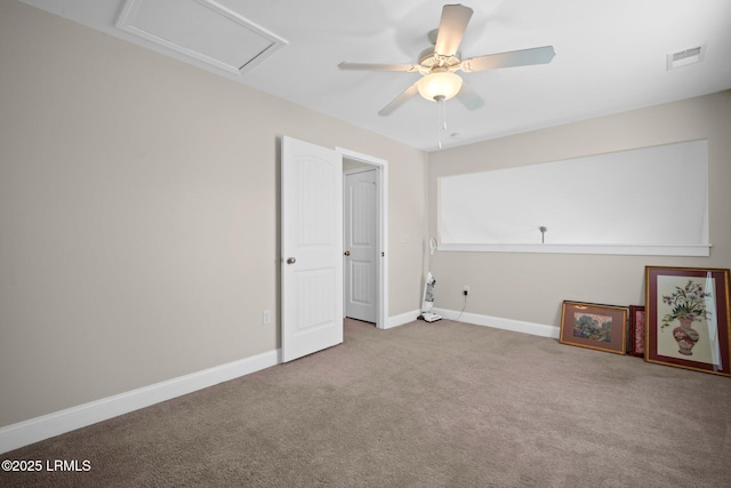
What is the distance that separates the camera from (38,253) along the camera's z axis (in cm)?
190

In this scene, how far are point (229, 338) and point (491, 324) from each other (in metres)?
3.27

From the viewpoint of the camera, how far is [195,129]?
2.55 m

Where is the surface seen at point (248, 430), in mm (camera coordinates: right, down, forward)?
(-714, 1136, 1984)

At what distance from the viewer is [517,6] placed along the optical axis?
6.14 feet

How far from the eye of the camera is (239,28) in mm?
2064

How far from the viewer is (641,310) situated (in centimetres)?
330

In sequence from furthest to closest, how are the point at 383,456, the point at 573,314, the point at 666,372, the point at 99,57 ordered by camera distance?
1. the point at 573,314
2. the point at 666,372
3. the point at 99,57
4. the point at 383,456

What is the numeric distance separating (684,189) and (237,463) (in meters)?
4.61

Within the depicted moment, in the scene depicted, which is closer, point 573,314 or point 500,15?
point 500,15

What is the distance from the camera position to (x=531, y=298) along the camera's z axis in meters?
4.03

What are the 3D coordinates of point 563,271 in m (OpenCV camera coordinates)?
(2.33, 0.32, 3.82)

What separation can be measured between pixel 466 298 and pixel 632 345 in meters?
1.84

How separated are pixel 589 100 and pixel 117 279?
426 centimetres

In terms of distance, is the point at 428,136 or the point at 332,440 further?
the point at 428,136

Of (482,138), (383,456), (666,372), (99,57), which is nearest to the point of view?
(383,456)

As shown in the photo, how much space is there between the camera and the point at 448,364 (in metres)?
3.05

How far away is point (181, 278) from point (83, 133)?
1.11 meters

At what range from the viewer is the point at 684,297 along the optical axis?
3098 mm

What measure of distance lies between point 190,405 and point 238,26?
8.38ft

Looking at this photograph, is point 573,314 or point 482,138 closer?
point 573,314

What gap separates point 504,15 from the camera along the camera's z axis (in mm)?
1944

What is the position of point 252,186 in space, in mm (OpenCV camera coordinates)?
(-1005, -510, 2906)
